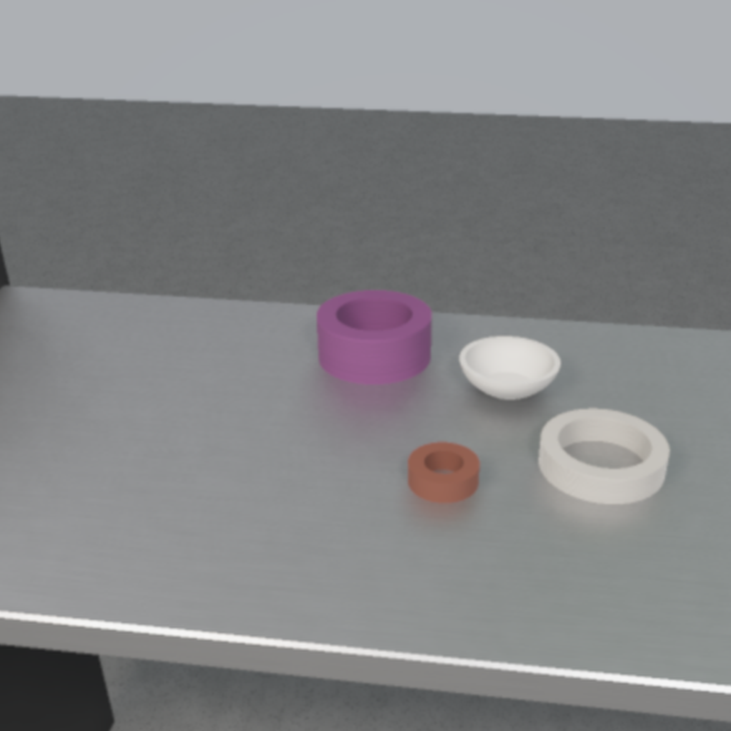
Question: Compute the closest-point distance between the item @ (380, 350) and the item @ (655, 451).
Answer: roughly 163mm

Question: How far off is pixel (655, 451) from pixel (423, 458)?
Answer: roughly 187mm

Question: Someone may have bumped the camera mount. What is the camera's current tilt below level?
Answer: roughly 29 deg

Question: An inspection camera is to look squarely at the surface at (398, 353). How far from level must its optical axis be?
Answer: roughly 0 deg

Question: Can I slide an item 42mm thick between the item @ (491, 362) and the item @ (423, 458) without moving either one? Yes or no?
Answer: yes

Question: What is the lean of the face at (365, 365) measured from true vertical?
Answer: roughly 0 deg

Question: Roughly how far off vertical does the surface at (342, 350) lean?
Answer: roughly 0 deg

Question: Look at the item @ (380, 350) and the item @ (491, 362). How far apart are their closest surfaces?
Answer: roughly 38mm

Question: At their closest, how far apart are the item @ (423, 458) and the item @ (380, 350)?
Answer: roughly 135mm

